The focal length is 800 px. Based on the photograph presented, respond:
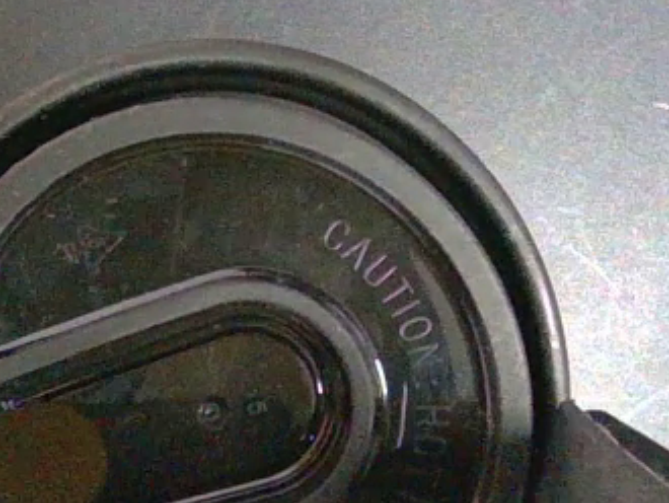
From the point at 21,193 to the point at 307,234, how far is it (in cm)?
3.3

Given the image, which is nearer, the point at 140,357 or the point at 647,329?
the point at 140,357

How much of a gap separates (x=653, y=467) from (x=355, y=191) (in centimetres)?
4.0

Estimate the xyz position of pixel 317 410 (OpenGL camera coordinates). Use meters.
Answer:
(-0.002, -0.018, -0.094)

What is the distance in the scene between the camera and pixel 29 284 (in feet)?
0.289

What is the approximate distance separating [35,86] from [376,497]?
150 mm

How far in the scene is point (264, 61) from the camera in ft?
0.303

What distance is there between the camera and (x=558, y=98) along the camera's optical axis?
0.218 meters

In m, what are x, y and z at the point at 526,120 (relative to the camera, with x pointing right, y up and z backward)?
(0.051, 0.035, -0.217)

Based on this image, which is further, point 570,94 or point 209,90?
point 570,94

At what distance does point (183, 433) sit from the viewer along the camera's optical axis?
9.2 cm

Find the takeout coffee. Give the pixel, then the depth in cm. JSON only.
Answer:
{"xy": [215, 353], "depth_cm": 9.2}

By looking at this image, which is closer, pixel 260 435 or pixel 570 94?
pixel 260 435

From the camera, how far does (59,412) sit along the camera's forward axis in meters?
0.089

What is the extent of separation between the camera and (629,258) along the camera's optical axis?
0.222 metres

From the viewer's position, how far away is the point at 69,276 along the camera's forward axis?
89 millimetres

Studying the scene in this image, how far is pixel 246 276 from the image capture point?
3.54 inches
